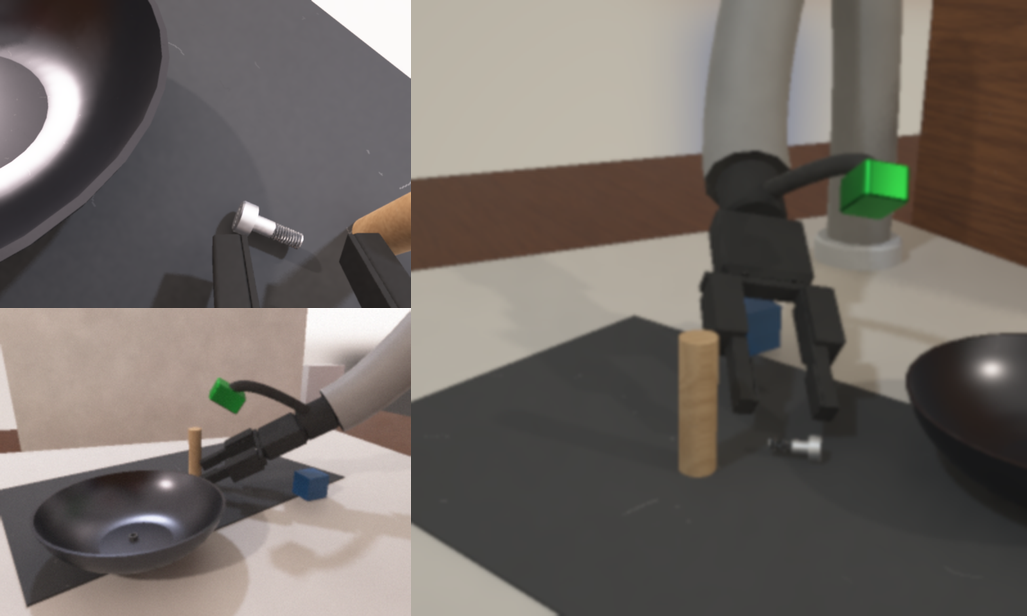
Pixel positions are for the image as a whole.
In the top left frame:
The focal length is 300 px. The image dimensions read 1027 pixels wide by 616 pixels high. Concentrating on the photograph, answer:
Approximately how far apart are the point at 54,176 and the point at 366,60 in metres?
0.234

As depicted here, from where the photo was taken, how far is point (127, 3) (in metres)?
0.152

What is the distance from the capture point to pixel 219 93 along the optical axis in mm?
189

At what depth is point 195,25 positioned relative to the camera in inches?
8.60

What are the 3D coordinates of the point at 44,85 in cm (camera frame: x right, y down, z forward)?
(-8.7, -3.7, 16.3)

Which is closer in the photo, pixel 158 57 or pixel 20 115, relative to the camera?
pixel 158 57

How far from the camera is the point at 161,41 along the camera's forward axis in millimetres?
127

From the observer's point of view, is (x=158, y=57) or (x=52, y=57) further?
(x=52, y=57)

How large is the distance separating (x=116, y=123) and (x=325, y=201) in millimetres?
116

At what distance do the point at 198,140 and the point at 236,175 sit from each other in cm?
2.9

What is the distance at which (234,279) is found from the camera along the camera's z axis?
9.8 centimetres

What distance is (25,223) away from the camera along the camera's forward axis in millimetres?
106

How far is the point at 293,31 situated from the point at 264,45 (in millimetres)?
34

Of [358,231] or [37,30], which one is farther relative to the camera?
[37,30]

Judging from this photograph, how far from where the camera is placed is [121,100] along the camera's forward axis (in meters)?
0.143

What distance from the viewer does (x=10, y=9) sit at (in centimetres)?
17.2

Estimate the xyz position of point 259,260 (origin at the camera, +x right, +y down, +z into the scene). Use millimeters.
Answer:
(25, 49, 141)

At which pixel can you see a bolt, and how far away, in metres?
(263, 226), 0.137 metres
